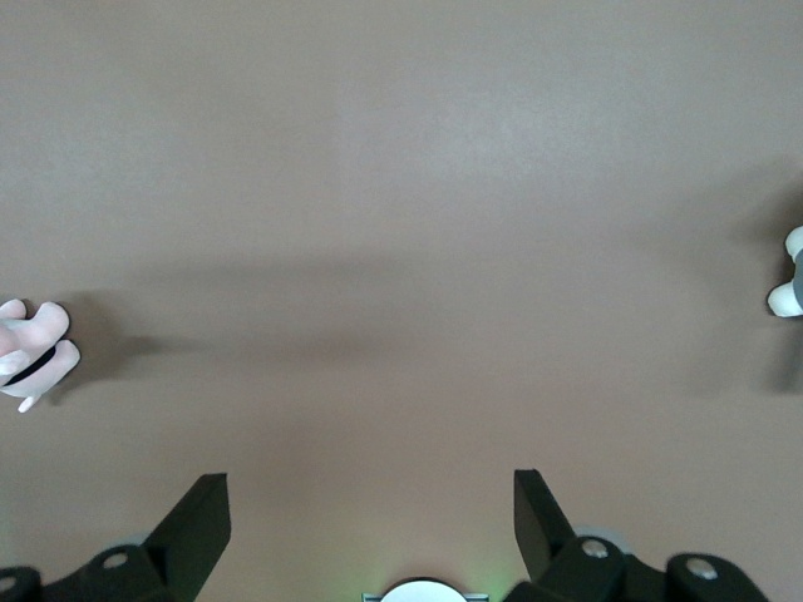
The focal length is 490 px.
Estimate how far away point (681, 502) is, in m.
0.659
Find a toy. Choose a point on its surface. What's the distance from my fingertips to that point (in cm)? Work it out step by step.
Where the fingertips would meet: at (372, 479), depth ≈ 16.4 cm
Toy: at (34, 360), depth ≈ 57.5 cm
Forward = object depth - fingertip depth = 57.5 - 16.4 = 41.1 cm
Right of the fingertips ≈ -43.2 cm
Down from the fingertips ≈ 0.9 cm
Total distance = √(forward² + right² + down²) = √(41.1² + (-43.2)² + 0.9²) = 59.6 cm
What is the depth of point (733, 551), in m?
0.673
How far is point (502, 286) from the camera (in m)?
0.601
